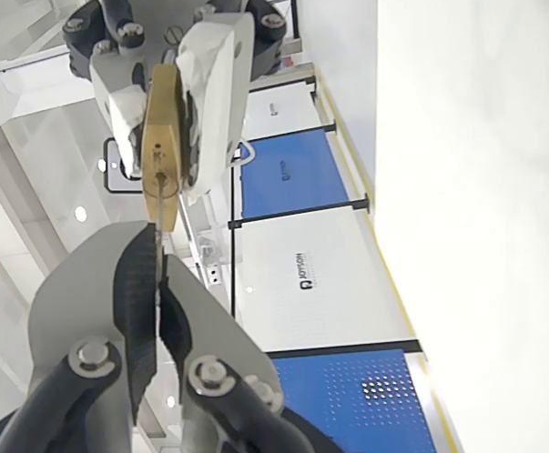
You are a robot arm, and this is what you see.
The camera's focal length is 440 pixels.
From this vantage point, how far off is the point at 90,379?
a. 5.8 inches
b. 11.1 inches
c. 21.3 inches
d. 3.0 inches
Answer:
d
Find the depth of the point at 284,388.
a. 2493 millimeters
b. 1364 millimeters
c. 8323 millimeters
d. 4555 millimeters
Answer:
a
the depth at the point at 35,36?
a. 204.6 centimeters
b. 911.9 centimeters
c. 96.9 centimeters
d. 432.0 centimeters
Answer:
d
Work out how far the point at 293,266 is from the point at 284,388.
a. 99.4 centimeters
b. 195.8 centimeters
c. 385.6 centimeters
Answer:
a
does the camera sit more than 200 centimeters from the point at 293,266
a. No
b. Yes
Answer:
b
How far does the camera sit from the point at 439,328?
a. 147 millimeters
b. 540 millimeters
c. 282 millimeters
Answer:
b
